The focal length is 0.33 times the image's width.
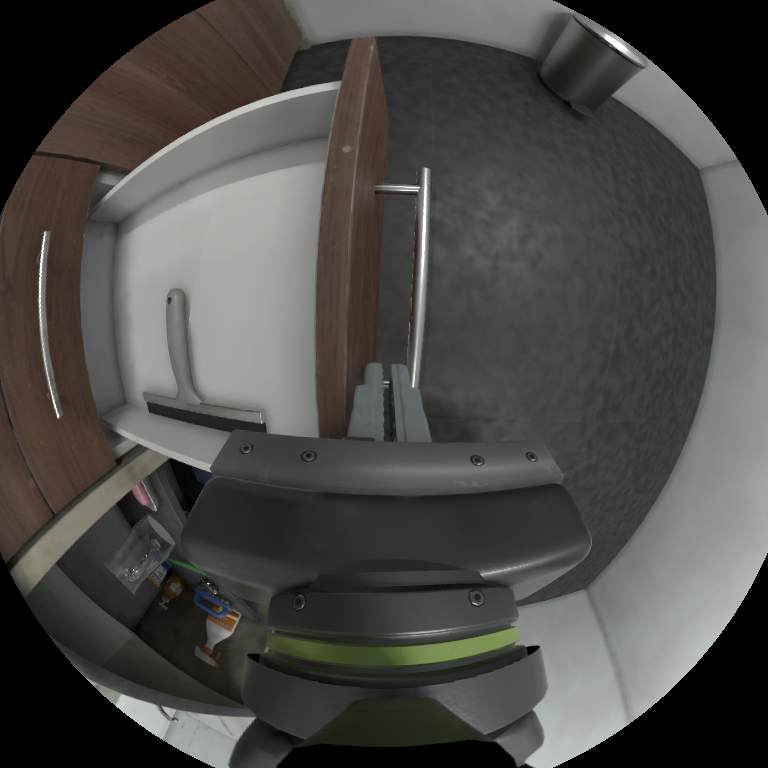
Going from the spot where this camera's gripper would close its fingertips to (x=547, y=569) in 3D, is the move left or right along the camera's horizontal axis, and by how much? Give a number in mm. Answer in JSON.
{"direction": "right", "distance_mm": 38}

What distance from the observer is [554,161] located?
40.1cm

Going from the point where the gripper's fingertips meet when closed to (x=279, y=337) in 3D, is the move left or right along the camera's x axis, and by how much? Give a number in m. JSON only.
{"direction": "left", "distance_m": 0.107}

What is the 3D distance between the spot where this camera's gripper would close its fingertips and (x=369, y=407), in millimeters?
52

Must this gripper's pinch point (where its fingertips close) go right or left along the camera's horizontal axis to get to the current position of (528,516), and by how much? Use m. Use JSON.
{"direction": "right", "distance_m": 0.036}

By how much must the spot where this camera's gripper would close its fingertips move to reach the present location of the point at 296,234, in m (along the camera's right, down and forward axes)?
(-0.086, -0.140, 0.042)

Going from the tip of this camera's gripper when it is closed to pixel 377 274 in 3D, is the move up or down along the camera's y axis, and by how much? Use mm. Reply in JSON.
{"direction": "up", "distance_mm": 98}

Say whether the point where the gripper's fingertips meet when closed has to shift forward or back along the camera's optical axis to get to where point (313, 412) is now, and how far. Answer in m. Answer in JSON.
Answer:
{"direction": "forward", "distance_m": 0.097}

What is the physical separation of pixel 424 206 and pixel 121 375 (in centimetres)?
54.4

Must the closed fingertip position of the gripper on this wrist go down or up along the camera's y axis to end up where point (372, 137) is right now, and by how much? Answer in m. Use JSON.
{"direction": "up", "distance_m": 0.170}

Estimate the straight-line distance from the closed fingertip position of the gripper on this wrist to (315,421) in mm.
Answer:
133

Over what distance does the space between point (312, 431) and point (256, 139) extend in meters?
0.33

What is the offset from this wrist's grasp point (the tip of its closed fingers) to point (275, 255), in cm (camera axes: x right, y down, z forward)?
(-10.9, -12.3, 4.9)

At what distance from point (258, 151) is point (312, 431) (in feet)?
1.09

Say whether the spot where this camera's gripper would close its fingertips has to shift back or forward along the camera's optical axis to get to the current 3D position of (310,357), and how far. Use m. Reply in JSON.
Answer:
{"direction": "forward", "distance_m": 0.079}

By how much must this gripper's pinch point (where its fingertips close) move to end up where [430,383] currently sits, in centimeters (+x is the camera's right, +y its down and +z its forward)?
(11.8, 0.3, 47.8)

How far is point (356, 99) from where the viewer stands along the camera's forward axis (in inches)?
3.18

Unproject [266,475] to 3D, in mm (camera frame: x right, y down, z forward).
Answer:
(-32, 25, 61)

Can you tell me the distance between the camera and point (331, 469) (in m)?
0.07

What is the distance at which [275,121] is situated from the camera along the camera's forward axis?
127mm
